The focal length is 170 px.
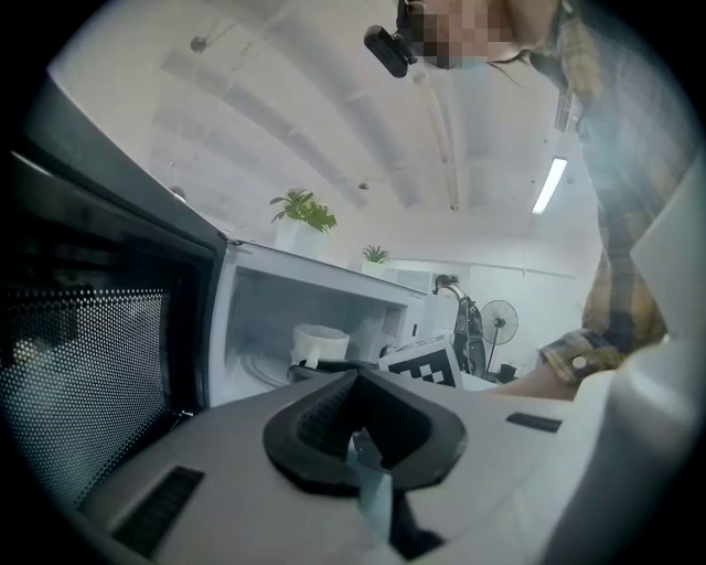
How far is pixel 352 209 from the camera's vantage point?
4.598m

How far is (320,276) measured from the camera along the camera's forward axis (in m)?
0.217

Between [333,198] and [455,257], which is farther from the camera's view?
[333,198]

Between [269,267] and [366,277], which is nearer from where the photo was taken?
[269,267]

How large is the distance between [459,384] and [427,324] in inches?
7.60

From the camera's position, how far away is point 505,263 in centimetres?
257.5

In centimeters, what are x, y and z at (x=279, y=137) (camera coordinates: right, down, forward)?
(-142.0, -274.5, 232.5)

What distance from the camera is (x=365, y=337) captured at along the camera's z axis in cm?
39.2

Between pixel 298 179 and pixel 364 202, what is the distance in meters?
1.744

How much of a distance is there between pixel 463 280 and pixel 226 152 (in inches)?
229.00

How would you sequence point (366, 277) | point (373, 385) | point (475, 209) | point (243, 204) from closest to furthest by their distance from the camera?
point (373, 385) < point (366, 277) < point (475, 209) < point (243, 204)

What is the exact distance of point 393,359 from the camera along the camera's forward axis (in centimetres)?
13.2

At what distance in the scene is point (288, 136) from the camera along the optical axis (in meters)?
2.317

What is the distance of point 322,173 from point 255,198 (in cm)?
216.7

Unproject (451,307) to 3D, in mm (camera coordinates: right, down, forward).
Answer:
(194, 47, 307)

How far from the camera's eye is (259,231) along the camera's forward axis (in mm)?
5079

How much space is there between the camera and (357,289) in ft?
0.798

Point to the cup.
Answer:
(319, 345)
